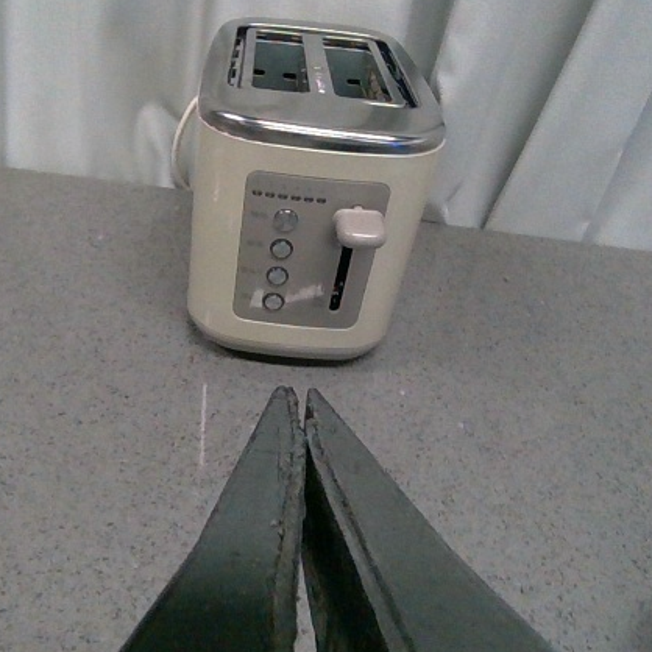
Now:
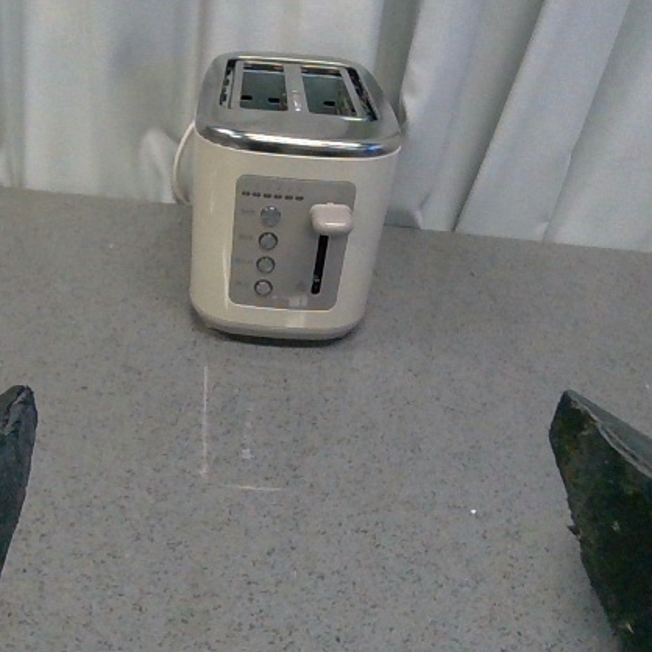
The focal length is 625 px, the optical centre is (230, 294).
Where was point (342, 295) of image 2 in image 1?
[365, 312]
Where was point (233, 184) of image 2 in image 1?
[242, 182]
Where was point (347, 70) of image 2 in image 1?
[376, 44]
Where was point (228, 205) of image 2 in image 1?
[236, 205]
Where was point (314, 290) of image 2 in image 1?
[332, 306]
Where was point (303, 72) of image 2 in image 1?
[325, 44]
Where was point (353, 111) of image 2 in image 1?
[386, 94]
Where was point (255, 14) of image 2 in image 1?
out of view
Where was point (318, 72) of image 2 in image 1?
[343, 44]
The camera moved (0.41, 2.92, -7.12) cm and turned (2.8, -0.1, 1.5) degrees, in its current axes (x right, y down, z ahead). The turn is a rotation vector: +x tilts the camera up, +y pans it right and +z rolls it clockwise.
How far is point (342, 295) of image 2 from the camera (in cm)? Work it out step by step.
Match in image 1: (365, 312)
Lens distortion: small
With the camera's turn undone = (365, 312) rotated by (-2.8, 0.1, -1.5) degrees = (367, 339)
Parallax in y = 339 − 295 = 44 px
Pixels from centre = 339 − 294 = 45 px
Depth = (focal length × move down − pixels from centre × move ahead) / parallax = (625 × 2.92 − 45 × (-7.12)) / 44 = (1825 − (-320.4)) / 44 = 2145.4 / 44 = 48.8 cm
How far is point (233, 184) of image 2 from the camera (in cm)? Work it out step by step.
Match in image 1: (242, 182)
Lens distortion: small
With the camera's turn undone = (242, 182) rotated by (-2.8, 0.1, -1.5) degrees = (240, 213)
Parallax in y = 213 − 184 = 29 px
Pixels from centre = 213 − 294 = -81 px
Depth = (focal length × move down − pixels from centre × move ahead) / parallax = (625 × 2.92 − (-81) × (-7.12)) / 29 = (1825 − 576.72) / 29 = 1248.28 / 29 = 43.0 cm
